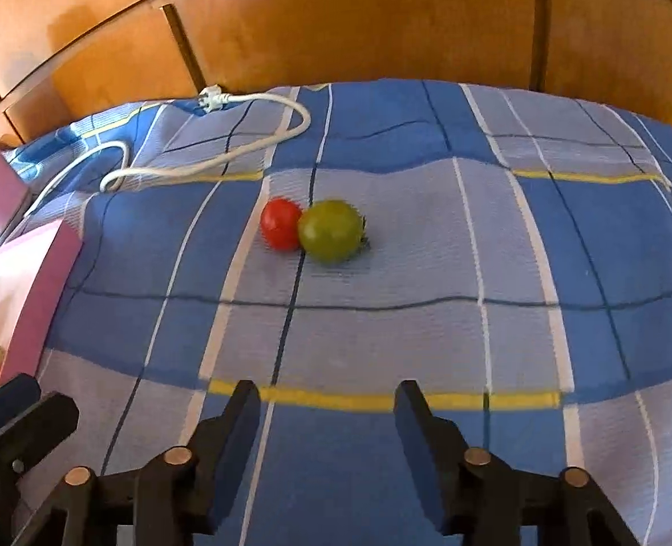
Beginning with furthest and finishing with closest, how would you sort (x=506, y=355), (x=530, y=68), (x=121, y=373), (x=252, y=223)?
1. (x=530, y=68)
2. (x=252, y=223)
3. (x=121, y=373)
4. (x=506, y=355)

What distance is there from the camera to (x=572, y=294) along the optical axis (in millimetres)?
153

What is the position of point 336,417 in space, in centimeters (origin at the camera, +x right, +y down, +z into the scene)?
(0.0, 6.0, 13.8)

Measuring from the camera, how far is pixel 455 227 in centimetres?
18.9

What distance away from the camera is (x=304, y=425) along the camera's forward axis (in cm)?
13.7

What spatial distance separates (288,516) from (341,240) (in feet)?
0.42

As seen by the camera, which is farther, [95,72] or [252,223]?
[95,72]

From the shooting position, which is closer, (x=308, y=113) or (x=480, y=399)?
(x=480, y=399)

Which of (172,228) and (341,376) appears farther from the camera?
(172,228)

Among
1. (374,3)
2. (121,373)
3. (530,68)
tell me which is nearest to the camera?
(121,373)

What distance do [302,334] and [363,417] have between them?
0.05 meters

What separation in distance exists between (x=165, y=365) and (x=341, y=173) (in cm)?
16.3

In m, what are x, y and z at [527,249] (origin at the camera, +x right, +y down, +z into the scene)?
(0.104, -0.014, 0.171)

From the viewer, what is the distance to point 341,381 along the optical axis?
0.486ft

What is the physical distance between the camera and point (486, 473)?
68 millimetres

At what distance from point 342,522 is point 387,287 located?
0.366 feet

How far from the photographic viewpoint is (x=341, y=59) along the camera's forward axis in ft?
1.07

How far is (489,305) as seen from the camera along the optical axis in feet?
0.52

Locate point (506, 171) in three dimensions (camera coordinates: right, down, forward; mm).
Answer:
(114, -69, 209)

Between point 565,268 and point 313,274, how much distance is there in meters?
0.14

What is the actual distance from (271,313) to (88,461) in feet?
0.43

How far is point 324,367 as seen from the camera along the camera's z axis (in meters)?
0.15

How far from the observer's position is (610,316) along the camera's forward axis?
5.54 inches
